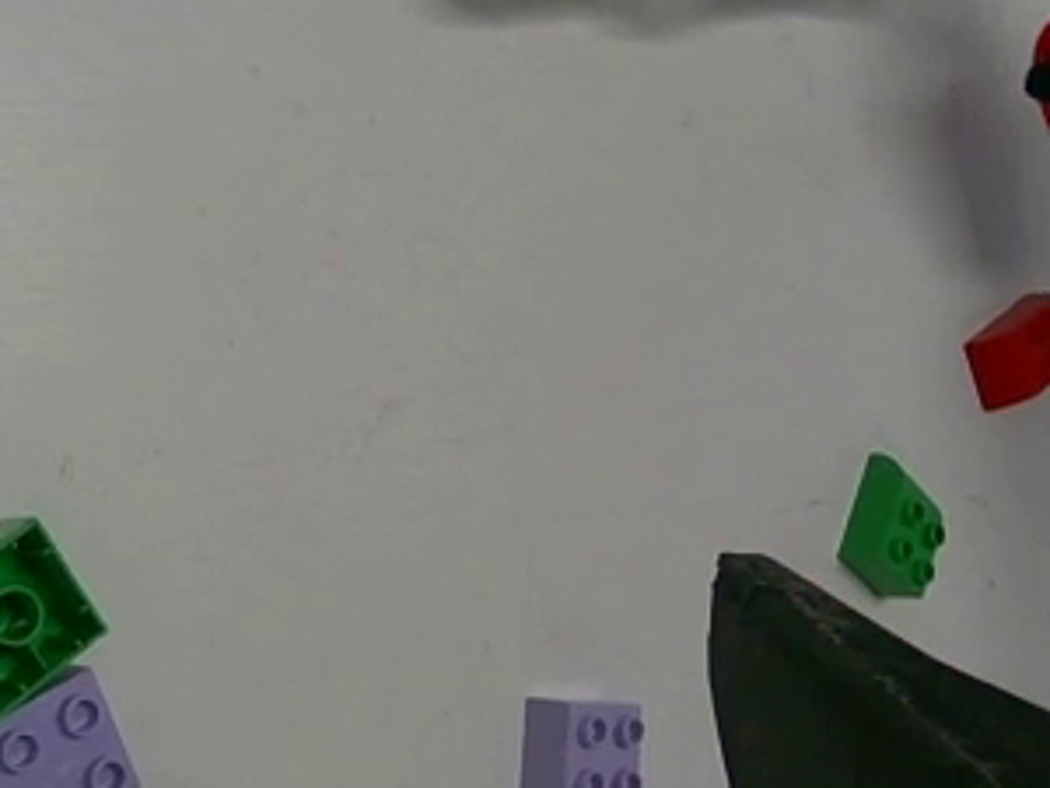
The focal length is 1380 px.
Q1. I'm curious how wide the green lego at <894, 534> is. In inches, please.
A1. 1.5 inches

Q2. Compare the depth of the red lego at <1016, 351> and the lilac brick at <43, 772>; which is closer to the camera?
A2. the lilac brick

